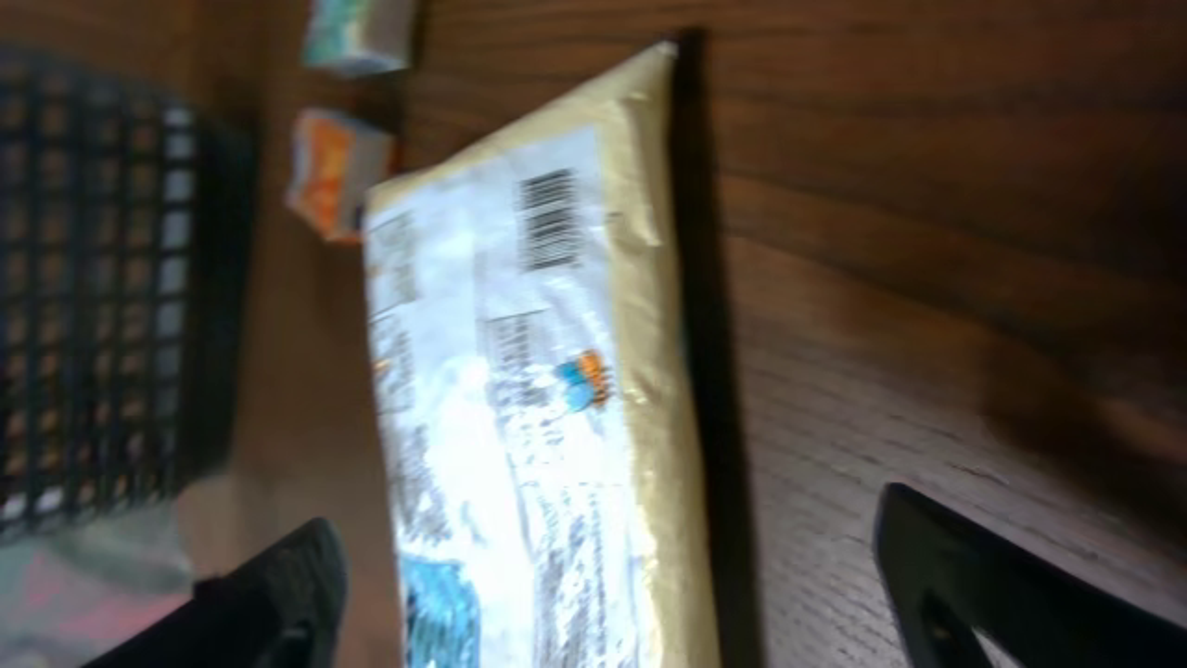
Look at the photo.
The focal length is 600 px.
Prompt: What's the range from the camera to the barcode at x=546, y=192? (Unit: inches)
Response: That's 6 in.

